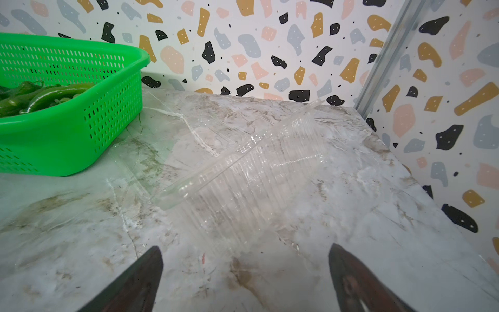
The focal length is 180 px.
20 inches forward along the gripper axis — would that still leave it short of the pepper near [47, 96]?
no
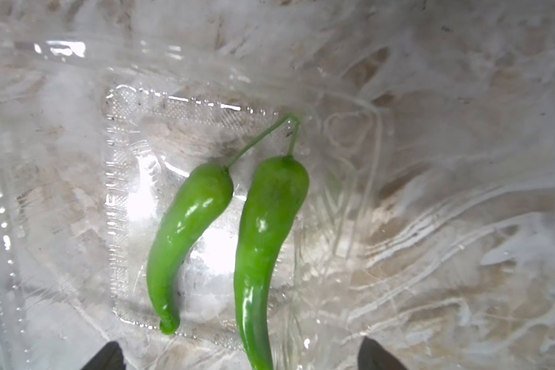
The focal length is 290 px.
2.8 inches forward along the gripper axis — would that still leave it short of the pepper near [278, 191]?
no
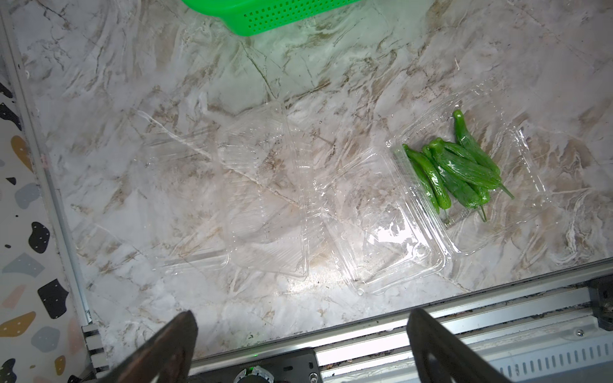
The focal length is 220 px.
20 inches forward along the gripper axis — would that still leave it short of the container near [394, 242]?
no
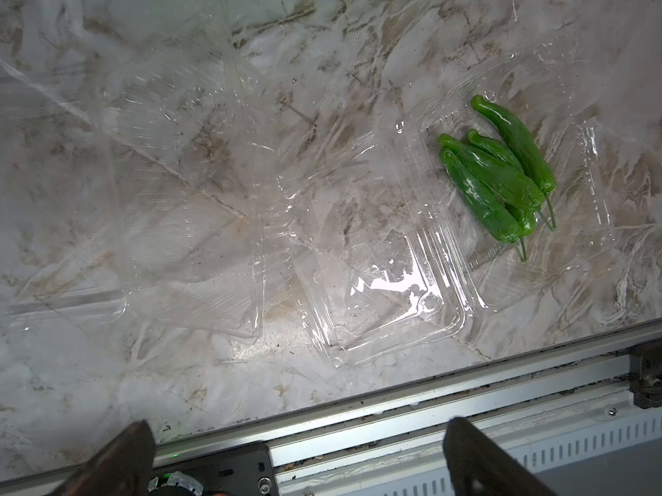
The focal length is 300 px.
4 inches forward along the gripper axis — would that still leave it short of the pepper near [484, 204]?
yes
